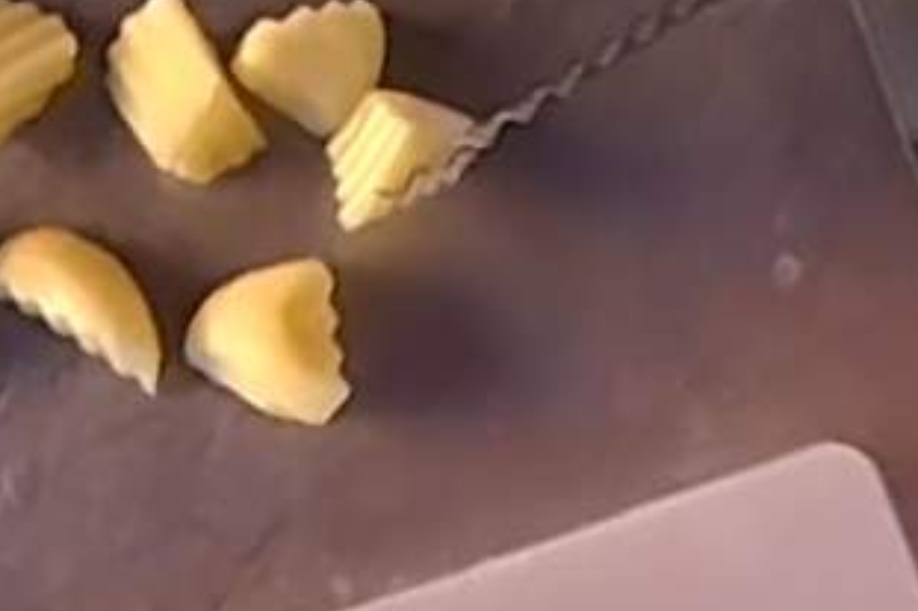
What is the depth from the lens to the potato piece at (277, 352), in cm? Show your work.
Edge pixels: (183, 347), (342, 347)
Physical size across the line of sight: about 3.4 cm
Size in the image = 342 - 183 = 159 px
Focal length: about 1900 px
Distance = focal length * physical size / size in the image = 1900 * 3.4 / 159 = 40.6 cm
